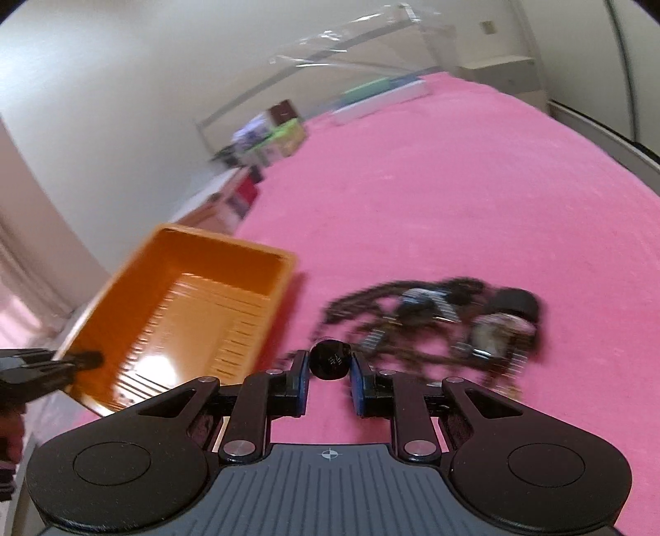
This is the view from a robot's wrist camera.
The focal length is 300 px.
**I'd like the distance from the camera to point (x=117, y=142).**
roughly 119.7 cm

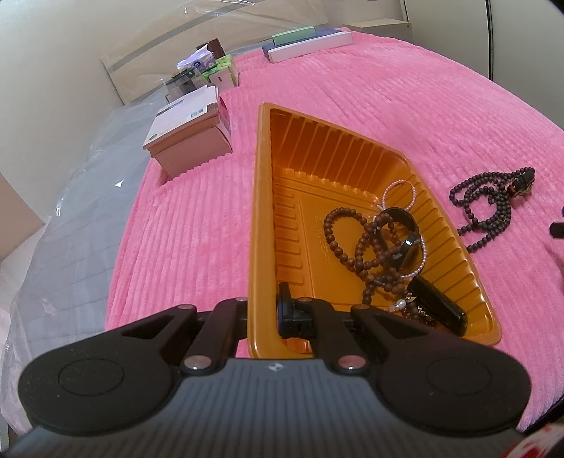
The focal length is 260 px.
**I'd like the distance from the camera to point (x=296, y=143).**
roughly 27.7 cm

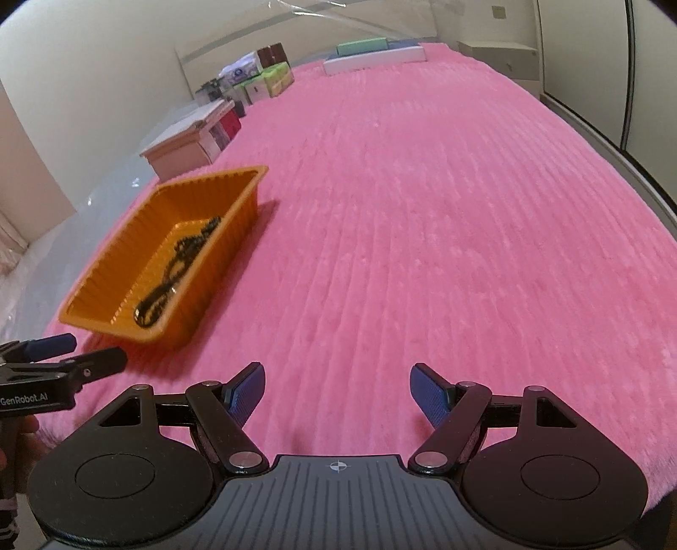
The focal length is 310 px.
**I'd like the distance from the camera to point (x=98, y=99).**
roughly 93.5 cm

